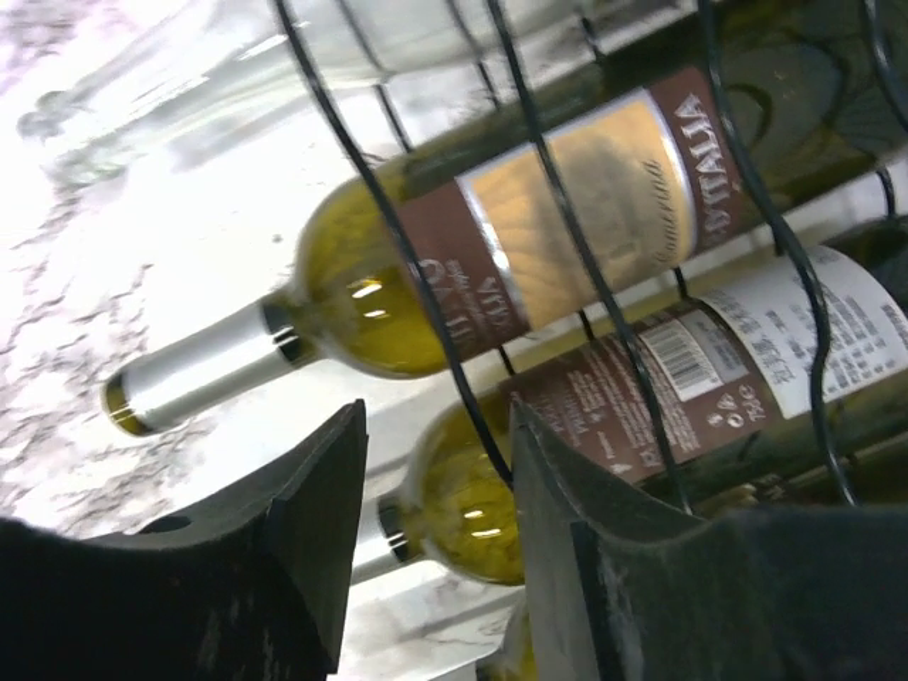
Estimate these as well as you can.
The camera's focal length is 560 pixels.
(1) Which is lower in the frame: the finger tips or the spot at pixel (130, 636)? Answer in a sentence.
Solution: In the frame, the spot at pixel (130, 636) appears lower than the finger tips.
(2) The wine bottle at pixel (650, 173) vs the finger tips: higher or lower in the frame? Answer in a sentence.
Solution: The wine bottle at pixel (650, 173) is higher in the frame.
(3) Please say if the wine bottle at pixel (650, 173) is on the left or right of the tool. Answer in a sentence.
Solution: To center on the wine bottle at pixel (650, 173), the arm must translate right.
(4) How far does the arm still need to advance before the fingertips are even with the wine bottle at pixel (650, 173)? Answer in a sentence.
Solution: In the gripper's forward direction, the gap from the tips to the wine bottle at pixel (650, 173) measures 5.3 centimetres.
